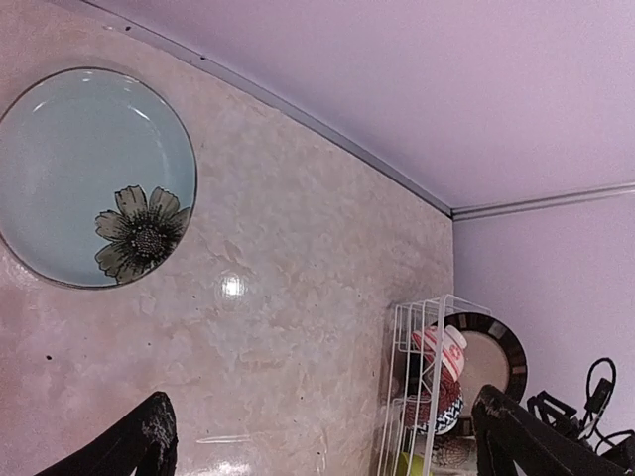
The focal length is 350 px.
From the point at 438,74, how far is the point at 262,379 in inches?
17.22

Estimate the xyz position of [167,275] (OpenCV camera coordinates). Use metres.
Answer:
(-0.144, 0.035, 0.312)

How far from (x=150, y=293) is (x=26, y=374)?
0.140 metres

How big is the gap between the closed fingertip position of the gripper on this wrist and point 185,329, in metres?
0.263

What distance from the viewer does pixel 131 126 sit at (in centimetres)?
29.0

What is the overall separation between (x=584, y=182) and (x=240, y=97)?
0.781m

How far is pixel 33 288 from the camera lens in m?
0.215

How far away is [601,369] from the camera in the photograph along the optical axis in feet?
1.971

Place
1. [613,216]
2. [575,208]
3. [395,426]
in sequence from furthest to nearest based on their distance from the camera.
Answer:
1. [575,208]
2. [613,216]
3. [395,426]

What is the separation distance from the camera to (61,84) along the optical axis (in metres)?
0.231

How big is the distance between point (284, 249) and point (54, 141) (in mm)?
287

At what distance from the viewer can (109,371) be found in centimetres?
25.5

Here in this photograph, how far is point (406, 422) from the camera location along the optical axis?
494 mm

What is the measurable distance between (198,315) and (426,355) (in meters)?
0.364

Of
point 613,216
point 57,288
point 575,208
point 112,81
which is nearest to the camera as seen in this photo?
point 57,288

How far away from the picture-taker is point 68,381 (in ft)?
0.738

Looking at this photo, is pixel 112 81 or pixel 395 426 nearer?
pixel 112 81

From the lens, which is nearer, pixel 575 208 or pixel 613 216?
pixel 613 216

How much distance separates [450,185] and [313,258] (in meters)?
0.469

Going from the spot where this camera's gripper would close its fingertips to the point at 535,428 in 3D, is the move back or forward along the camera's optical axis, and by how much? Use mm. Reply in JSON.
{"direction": "back", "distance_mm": 30}

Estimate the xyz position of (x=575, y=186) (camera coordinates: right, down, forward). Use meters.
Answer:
(0.631, -0.127, 0.694)

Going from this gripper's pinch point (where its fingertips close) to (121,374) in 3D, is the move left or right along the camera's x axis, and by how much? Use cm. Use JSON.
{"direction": "left", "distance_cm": 17.7}

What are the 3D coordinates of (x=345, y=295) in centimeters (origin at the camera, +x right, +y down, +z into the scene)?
(4.0, 8.3, 51.2)

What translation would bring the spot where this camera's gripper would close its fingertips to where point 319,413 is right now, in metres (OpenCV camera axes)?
(0.000, 0.187, 0.346)

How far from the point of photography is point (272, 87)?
0.461m

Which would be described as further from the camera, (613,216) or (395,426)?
(613,216)

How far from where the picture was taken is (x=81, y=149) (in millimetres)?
256
